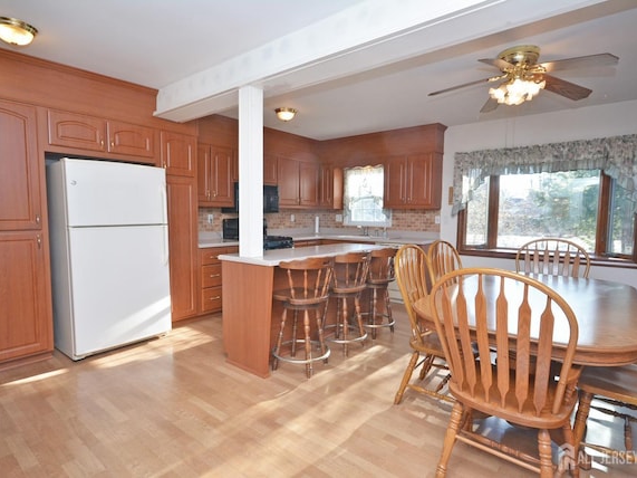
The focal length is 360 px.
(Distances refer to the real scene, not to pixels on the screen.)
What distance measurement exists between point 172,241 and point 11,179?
1381mm

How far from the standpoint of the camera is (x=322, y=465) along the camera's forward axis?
1.75 m

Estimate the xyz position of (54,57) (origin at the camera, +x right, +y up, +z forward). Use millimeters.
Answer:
(-2058, 1411, 2775)

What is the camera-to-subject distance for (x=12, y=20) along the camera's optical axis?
7.28ft

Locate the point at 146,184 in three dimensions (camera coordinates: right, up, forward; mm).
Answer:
(-1582, 498, 3280)

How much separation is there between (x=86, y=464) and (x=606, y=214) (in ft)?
16.4

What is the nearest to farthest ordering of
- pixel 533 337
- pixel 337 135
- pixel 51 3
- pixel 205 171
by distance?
pixel 533 337, pixel 51 3, pixel 205 171, pixel 337 135

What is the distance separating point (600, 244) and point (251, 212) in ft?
12.6

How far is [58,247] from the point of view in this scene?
3.03 m

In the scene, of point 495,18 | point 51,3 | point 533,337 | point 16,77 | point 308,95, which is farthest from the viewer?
point 308,95

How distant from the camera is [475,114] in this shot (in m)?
4.25

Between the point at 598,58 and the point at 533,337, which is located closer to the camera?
the point at 533,337

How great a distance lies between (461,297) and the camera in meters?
1.44

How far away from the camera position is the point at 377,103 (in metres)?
3.83

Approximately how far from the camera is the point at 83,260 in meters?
2.92

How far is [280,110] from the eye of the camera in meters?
3.84

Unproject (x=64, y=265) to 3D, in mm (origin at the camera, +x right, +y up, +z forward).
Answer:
(-2110, -217, 2956)

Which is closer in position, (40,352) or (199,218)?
(40,352)

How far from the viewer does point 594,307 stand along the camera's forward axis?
1.89m

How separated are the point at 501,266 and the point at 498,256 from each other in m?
0.13

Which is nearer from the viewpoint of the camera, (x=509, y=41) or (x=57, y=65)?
(x=509, y=41)

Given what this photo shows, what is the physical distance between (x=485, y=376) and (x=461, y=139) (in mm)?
4038

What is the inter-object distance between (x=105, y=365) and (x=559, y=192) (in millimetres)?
4989
